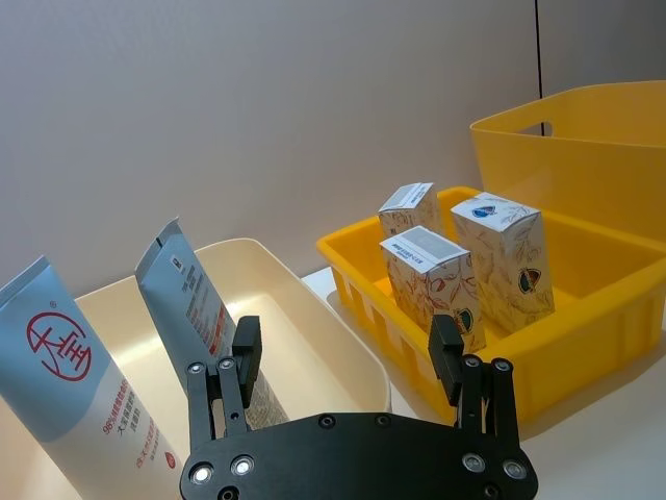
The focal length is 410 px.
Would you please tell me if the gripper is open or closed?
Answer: It is open.
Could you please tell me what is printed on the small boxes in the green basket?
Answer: The basket is yellow, not green.
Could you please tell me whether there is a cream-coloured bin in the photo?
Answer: Yes, there is a cream-coloured bin on the left.
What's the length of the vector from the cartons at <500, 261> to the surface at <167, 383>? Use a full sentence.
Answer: The 3D distance between the cartons at <500, 261> and the surface at <167, 383> comes to 31 cm.
